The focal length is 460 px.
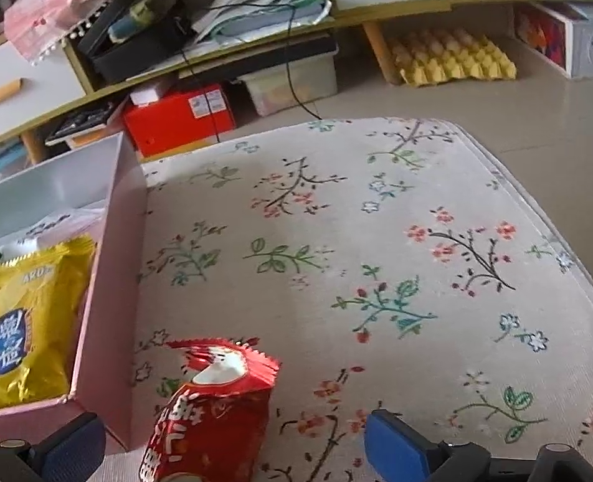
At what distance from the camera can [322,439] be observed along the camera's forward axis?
157 mm

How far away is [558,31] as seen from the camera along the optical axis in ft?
3.05

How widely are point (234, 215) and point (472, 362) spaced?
0.15 m

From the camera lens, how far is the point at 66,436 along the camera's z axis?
9.4cm

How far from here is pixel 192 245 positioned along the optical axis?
0.25 m

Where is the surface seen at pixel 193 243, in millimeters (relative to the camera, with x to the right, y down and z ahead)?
(-56, 1, 251)

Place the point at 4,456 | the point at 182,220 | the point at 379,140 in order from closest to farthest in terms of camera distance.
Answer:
the point at 4,456
the point at 182,220
the point at 379,140

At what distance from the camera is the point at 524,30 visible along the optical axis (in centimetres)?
109.3

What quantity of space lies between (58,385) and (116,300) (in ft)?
0.18

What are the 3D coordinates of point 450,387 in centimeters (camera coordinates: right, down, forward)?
(5.9, 5.3, 16.2)

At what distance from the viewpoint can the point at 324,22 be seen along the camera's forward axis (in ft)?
2.79

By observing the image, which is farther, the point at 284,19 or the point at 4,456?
the point at 284,19

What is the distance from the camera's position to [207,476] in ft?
0.43

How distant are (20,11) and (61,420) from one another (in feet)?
3.21

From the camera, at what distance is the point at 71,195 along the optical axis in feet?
0.97

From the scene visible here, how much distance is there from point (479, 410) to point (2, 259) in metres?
0.26

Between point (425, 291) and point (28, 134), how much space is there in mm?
1055

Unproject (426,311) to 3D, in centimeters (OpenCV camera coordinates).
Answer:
(5.5, 2.8, 19.0)

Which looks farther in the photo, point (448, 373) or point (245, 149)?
point (245, 149)

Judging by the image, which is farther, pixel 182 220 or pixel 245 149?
pixel 245 149

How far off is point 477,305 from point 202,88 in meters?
0.88

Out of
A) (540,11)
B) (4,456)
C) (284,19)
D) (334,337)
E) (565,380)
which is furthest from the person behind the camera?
(540,11)

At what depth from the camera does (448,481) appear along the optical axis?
7.3 centimetres
